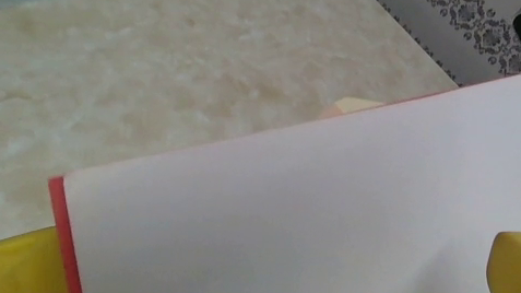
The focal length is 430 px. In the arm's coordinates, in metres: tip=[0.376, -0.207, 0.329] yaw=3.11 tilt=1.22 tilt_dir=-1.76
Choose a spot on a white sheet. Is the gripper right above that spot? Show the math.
White sheet: pixel (334, 235)
Spot straight below the gripper: (289, 251)
Gap right in the image ≈ 0.007 m
Gap up in the image ≈ 0.001 m
Image right, in the arm's axes = (cos(yaw), sin(yaw)) = (cos(3.11), sin(3.11)) = (-1.000, 0.032)
Image up, in the arm's axes = (-sin(yaw), cos(yaw)) = (-0.032, -1.000)
Move = gap right * image right + gap up * image up = 0.007 * (-1.000, 0.032) + 0.001 * (-0.032, -1.000) = (-0.007, -0.001) m
Goal = tip + move = (0.376, -0.207) + (-0.007, -0.001) = (0.369, -0.208) m
Length of the move = sqrt((-0.007)^2 + (-0.001)^2) = 0.007 m
Lined up (within 0.02 m)? 0.007 < 0.02, so yes
